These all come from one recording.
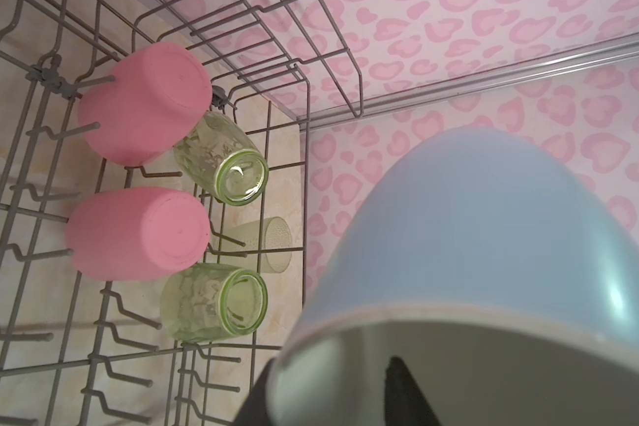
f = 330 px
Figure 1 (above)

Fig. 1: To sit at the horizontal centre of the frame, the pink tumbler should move right.
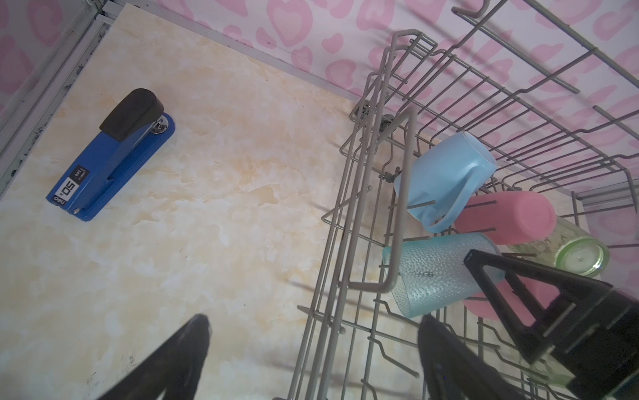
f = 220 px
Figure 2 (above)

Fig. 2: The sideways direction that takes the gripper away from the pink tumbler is left.
